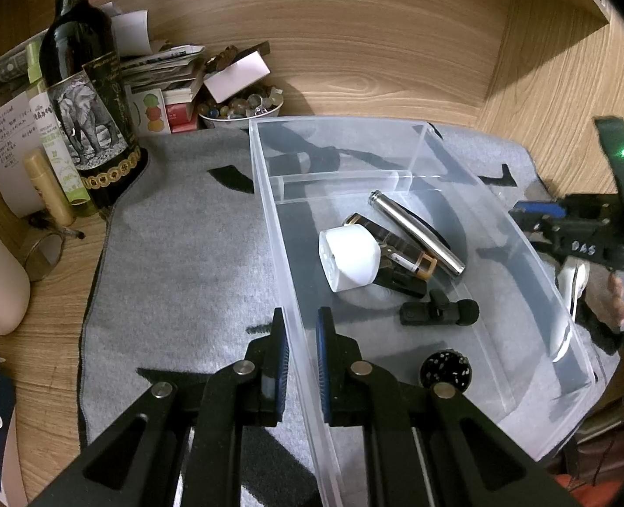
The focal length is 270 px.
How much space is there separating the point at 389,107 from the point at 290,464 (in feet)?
1.591

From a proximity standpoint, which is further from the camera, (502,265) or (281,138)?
(281,138)

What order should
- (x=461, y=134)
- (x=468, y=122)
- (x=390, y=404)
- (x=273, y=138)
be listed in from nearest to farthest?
1. (x=390, y=404)
2. (x=273, y=138)
3. (x=461, y=134)
4. (x=468, y=122)

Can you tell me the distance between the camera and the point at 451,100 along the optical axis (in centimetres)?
39.8

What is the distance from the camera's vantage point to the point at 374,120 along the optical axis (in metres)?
0.202

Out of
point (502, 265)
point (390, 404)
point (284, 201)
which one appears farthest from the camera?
point (284, 201)

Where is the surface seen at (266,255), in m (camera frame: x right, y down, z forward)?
(-0.034, 0.001, 0.202)

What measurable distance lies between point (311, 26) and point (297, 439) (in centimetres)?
44.0

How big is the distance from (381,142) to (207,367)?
224 millimetres

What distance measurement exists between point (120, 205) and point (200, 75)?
0.175m

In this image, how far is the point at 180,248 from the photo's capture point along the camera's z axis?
199mm

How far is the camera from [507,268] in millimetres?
154

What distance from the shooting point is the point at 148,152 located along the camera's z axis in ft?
0.727

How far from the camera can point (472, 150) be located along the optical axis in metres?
0.346

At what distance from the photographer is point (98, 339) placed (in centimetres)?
14.1

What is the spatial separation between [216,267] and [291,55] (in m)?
0.310

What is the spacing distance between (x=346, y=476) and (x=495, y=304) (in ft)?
0.526

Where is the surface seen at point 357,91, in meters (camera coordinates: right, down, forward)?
(0.074, -0.257, 0.367)

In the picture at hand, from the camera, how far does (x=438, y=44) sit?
0.307 m

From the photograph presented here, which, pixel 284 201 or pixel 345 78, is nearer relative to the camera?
pixel 284 201

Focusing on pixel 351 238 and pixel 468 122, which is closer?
pixel 351 238

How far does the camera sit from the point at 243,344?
159mm

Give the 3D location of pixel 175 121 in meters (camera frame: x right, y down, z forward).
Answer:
(-0.148, -0.144, 0.240)
